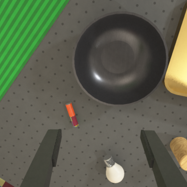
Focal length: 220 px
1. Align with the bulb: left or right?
right
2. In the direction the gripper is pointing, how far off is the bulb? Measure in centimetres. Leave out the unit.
17.2
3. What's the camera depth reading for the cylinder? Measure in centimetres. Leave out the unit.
34.5
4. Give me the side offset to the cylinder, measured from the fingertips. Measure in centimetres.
right: 14.2
